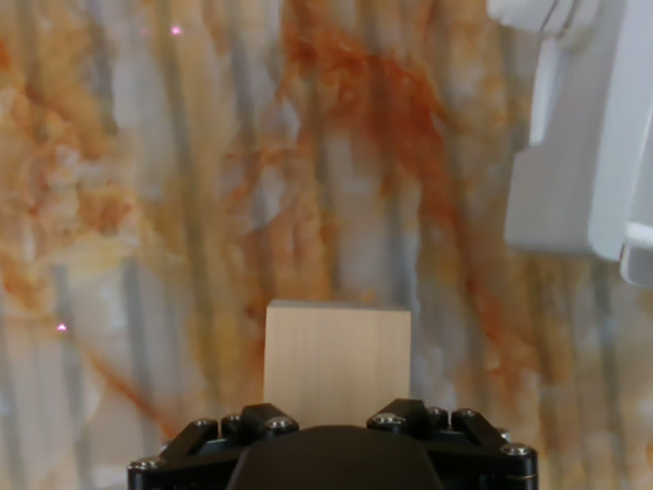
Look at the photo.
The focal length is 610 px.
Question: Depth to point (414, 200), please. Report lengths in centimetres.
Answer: 37.0 cm

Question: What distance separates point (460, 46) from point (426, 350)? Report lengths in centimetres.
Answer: 18.4 cm

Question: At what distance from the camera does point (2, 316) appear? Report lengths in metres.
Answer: 0.364 m

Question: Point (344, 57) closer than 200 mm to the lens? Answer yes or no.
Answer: no

